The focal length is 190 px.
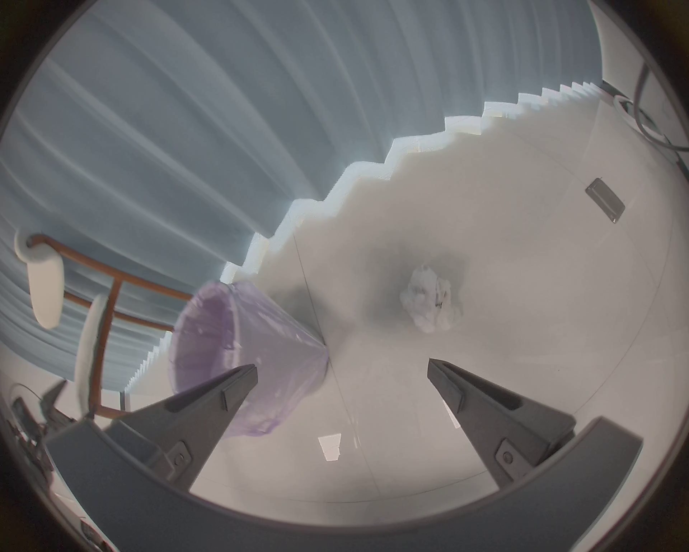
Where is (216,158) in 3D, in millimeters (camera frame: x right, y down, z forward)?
(-314, -291, 354)

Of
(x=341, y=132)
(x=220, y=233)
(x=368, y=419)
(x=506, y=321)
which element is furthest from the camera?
(x=220, y=233)

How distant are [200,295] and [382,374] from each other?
0.353 metres

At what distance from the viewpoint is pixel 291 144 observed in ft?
1.223

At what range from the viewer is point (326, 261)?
0.485m

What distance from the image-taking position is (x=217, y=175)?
37.2 cm

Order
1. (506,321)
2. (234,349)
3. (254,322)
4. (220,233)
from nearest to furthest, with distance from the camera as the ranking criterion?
(234,349) < (254,322) < (506,321) < (220,233)

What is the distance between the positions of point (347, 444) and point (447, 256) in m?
0.423

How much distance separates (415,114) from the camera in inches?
15.96

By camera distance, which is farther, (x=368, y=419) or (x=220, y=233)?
(x=220, y=233)

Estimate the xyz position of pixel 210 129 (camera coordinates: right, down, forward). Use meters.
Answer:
(-0.321, -0.354, 0.311)

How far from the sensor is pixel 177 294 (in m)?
0.498

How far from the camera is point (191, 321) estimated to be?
0.274 meters

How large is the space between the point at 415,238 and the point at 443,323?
0.636 feet

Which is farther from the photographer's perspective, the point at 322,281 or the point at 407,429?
the point at 322,281

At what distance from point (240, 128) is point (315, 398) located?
64.4 centimetres

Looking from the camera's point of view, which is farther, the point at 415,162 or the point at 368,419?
the point at 415,162

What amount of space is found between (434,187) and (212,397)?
0.525 m

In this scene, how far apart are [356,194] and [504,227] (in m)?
0.393

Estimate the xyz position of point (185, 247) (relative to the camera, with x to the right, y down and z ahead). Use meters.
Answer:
(-0.560, -0.101, 0.529)

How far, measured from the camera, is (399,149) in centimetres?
51.1

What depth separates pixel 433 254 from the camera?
1.181 feet

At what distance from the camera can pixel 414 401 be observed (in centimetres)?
27.2
